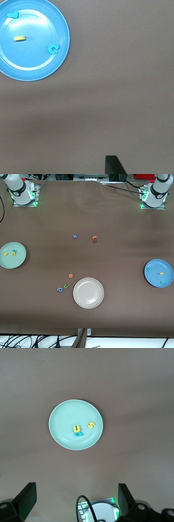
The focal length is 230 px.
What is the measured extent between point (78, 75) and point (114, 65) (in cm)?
9.3

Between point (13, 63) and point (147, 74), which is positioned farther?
point (147, 74)

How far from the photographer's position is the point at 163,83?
0.61 metres

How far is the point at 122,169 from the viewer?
0.444ft

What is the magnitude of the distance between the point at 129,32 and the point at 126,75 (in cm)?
10.7

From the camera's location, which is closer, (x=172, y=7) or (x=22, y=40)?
(x=22, y=40)

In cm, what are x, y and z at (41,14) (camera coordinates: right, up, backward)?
(-10.5, 16.9, -51.4)

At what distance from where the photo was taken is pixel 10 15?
19.63 inches

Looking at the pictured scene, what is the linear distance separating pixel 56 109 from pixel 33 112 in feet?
0.20

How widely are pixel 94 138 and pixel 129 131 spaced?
0.09m

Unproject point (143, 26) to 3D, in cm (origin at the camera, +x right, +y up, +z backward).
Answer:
(13.7, 14.8, -57.1)

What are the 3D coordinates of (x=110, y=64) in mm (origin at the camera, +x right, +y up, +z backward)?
(56, 56, -576)

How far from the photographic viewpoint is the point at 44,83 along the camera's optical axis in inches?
21.87

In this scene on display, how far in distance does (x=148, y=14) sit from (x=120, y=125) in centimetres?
28.6

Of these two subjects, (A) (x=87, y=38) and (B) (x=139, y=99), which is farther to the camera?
(B) (x=139, y=99)

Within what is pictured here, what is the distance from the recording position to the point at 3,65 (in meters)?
0.52

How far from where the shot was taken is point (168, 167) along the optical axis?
0.66 m

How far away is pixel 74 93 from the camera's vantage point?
0.57 metres

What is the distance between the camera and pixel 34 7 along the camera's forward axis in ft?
1.66

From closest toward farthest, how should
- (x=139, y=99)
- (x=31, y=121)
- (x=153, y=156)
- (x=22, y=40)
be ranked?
1. (x=22, y=40)
2. (x=31, y=121)
3. (x=139, y=99)
4. (x=153, y=156)

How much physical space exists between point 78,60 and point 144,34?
0.573 ft

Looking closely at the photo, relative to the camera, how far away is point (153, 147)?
644 millimetres

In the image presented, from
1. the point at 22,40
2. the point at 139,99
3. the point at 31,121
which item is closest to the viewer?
the point at 22,40
